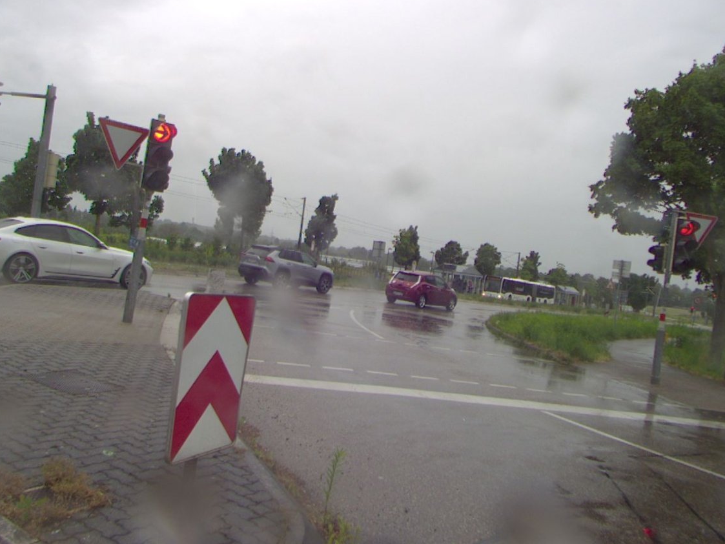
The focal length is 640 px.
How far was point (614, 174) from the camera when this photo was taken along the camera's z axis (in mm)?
21197

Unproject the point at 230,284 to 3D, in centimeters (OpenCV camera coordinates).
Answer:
(-485, 44, 2326)

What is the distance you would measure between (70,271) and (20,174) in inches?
1845

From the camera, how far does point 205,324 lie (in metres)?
12.1

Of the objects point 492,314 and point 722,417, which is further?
point 492,314

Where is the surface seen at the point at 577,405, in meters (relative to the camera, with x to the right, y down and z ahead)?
(3.24, 1.94, 9.81)

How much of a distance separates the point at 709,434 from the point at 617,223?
14075 millimetres

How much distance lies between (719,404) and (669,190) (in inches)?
369

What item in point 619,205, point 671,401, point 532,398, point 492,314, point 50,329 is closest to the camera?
point 50,329

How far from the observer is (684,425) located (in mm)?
9469

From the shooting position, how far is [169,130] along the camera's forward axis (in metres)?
10.3

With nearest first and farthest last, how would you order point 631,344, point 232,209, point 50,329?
point 50,329
point 631,344
point 232,209

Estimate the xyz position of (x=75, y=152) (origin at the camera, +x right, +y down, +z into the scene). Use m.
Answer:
(-19.88, -8.00, 43.24)

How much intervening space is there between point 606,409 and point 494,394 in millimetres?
1838

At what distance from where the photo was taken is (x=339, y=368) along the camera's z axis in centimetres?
959

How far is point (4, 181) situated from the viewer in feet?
177

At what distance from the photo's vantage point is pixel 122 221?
60.1 m

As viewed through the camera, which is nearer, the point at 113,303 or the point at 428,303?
the point at 113,303

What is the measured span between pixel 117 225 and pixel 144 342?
56088mm

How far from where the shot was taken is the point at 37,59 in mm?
9275

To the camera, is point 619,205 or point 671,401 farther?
point 619,205

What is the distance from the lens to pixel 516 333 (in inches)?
765

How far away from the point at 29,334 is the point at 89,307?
3.69 metres
